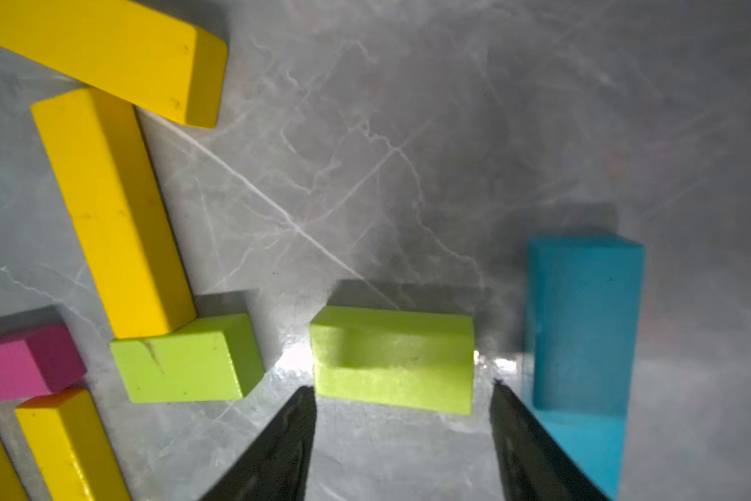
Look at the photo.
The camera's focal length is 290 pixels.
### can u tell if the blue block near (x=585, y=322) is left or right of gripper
My answer: right.

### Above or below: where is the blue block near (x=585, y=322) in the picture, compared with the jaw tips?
The blue block near (x=585, y=322) appears above the jaw tips in the picture.

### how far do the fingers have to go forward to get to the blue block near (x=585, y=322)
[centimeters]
That'd be 0.7 cm.

